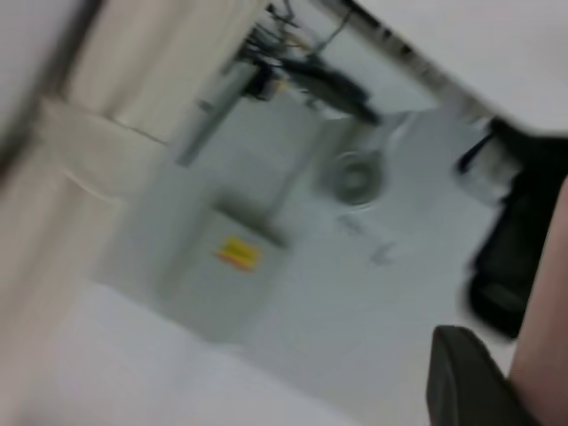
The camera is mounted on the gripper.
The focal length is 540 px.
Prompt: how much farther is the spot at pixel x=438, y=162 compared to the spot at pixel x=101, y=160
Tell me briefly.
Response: The spot at pixel x=438, y=162 is 244 cm farther back.

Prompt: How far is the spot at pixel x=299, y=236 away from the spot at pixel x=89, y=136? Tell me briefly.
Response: It's about 262 cm.

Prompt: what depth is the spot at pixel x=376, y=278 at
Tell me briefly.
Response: 341 cm.

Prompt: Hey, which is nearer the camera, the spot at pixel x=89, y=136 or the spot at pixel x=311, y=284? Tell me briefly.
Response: The spot at pixel x=89, y=136, by the look of it.

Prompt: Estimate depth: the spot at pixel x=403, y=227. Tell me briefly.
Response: It's 330 cm away.

